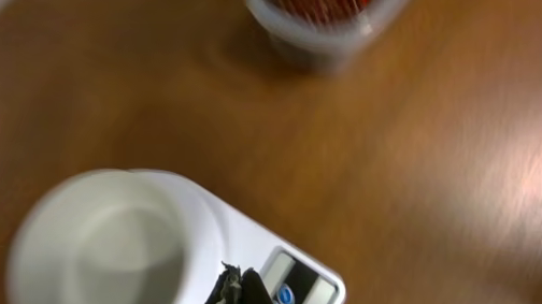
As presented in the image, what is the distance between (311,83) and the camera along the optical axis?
0.35 metres

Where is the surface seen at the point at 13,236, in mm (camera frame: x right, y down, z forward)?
(-246, 81, 312)

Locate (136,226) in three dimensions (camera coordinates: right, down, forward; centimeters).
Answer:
(-10.6, 5.8, 26.6)

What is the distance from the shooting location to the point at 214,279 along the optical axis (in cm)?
25.7

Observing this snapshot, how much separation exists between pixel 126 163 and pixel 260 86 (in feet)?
0.50

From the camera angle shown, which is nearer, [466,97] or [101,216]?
[101,216]

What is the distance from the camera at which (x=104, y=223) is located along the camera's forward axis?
0.27 metres

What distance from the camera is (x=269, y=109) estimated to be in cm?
34.5

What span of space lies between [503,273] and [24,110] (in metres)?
0.48

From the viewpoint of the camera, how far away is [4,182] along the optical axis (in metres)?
0.33

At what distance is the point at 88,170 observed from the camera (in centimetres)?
33.2

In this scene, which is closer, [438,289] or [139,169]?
[438,289]

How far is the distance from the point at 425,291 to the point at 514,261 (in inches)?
2.92

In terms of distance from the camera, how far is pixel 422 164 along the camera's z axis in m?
0.32

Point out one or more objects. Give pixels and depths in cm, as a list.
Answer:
- white digital scale (316, 284): 26.6 cm
- round white bowl (107, 262): 25.7 cm
- round blue button (286, 292): 26.3 cm

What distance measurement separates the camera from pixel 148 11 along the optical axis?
0.40 meters

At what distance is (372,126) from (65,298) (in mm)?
289

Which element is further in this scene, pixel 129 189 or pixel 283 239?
pixel 283 239
